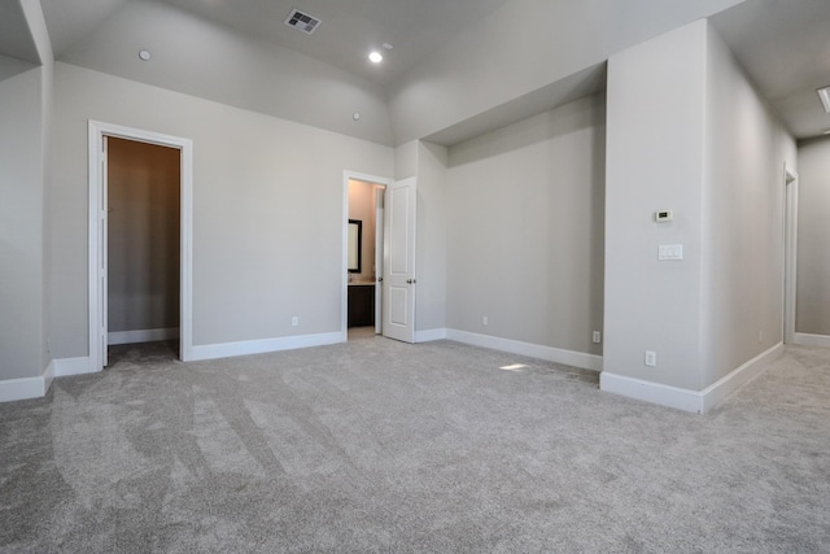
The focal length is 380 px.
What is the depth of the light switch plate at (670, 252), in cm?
298.8
